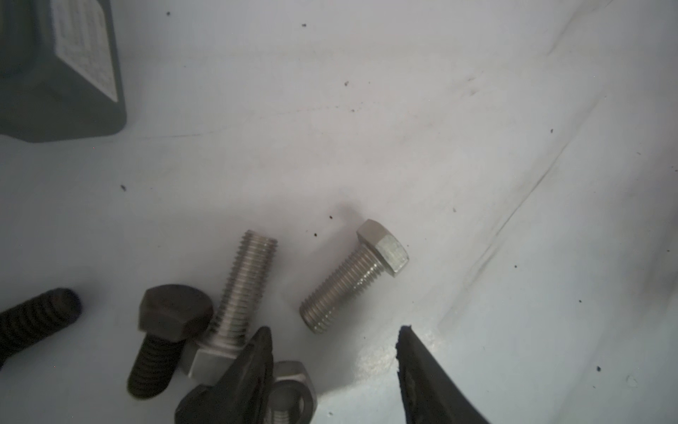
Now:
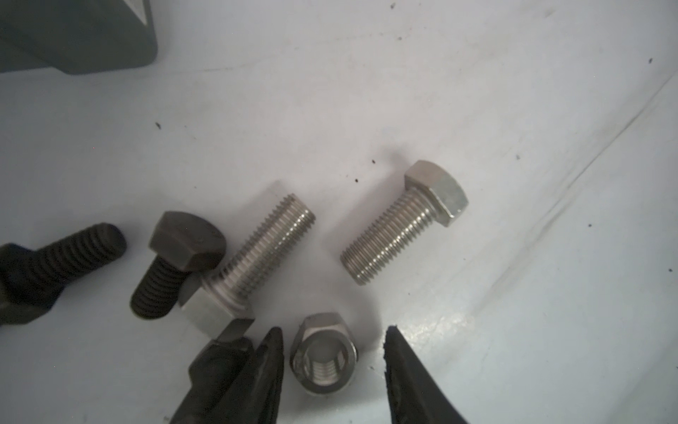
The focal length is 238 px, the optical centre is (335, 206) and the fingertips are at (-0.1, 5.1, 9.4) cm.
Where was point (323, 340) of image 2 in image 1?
[283, 390]
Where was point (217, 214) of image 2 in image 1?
[181, 271]
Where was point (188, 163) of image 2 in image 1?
[153, 223]
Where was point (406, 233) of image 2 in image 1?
[357, 286]
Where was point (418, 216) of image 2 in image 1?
[368, 270]
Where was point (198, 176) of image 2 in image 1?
[163, 236]
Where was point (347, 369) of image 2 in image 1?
[305, 421]
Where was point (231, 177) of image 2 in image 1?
[196, 235]
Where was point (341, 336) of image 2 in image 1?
[301, 385]
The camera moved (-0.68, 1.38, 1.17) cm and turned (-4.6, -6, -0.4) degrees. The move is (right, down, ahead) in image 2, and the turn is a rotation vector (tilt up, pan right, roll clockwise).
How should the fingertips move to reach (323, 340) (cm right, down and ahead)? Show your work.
Match in image 1: (283, 390)
Lens distortion: small, but non-square pixels can throw off triangulation
Estimated depth: about 9.3 cm
Right of the camera: about -0.5 cm
Down from the camera: about 4.9 cm
Offset = (right, down, depth) - fingertips = (-0.5, 4.9, 9.3) - (-0.1, 5.1, 9.4) = (-0.4, -0.2, -0.1) cm
If I closed now, would that point be between the fingertips? yes
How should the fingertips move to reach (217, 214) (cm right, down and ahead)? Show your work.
Match in image 1: (181, 271)
Lens distortion: small, but non-square pixels can throw off triangulation
Estimated depth: about 9.6 cm
Right of the camera = (x - centre x) * depth / focal length = (217 - 335) * 9.6 / 238 = -4.8 cm
Down from the camera = (y - centre y) * depth / focal length = (214 - 206) * 9.6 / 238 = 0.3 cm
Offset = (right, down, depth) - fingertips = (-4.8, 0.3, 9.6) - (-0.1, 5.1, 9.4) = (-4.7, -4.8, 0.2) cm
If I closed now, would that point be between the fingertips? no
